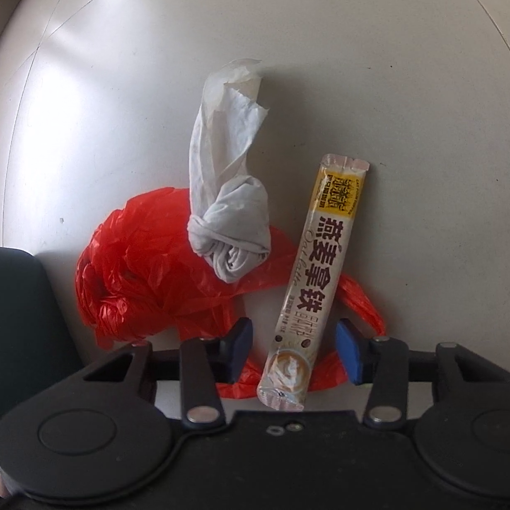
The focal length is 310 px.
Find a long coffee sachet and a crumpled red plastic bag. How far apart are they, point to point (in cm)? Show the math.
Long coffee sachet: pixel (314, 286), depth ≈ 15.7 cm
Crumpled red plastic bag: pixel (136, 273), depth ≈ 15.1 cm
Gap in the image plane ≈ 9.5 cm
Depth gap = 15.7 − 15.1 = 0.6 cm
Distance = √(gap in the image plane² + depth gap²) = √(9.5² + 0.6²) = 9.5 cm
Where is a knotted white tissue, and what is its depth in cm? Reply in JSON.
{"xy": [231, 228], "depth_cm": 13.8}
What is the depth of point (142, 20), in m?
0.217
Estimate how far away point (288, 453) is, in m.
0.048
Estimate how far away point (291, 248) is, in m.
0.166
